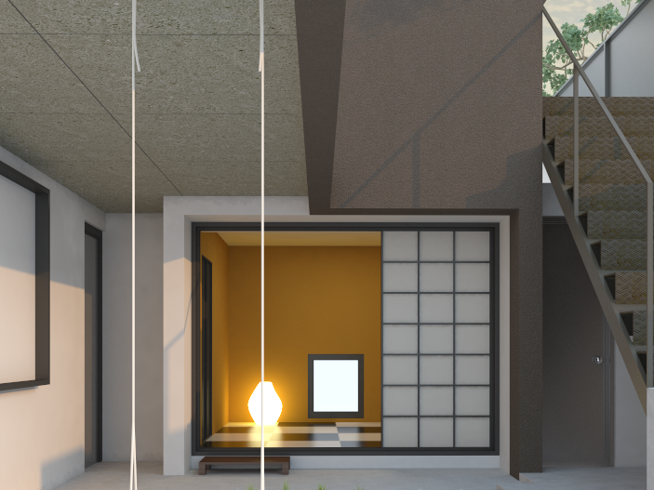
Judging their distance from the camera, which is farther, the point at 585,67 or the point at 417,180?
the point at 585,67

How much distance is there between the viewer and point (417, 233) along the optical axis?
6985 millimetres

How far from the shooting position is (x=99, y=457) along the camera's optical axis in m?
6.99

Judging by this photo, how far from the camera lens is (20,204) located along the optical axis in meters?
5.18

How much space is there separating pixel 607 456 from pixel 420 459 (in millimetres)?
1489

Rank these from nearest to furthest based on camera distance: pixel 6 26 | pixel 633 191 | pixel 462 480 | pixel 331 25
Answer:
pixel 331 25, pixel 6 26, pixel 633 191, pixel 462 480

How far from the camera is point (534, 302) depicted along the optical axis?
242 inches

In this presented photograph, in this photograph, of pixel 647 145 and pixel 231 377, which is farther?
pixel 231 377

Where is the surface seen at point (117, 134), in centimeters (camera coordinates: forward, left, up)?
(469, 117, 61)

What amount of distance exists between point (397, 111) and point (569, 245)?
5.78ft

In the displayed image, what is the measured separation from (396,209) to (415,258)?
32.1 inches

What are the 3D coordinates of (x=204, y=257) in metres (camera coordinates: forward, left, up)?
(7.60, 1.13, -0.12)

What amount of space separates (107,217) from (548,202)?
3.76 meters

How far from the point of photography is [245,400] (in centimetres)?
945

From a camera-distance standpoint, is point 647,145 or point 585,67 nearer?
point 647,145

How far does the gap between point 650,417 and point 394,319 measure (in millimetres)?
3034

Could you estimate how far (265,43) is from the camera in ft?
11.0

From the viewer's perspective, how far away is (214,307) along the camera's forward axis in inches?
326

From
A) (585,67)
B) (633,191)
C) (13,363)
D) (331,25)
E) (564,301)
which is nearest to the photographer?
(331,25)

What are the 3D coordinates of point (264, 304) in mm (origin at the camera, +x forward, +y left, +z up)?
(9588, 728, -696)

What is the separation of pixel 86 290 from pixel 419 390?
290 centimetres

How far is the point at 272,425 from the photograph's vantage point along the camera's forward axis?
29.6ft

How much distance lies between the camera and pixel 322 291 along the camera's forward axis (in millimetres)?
9617
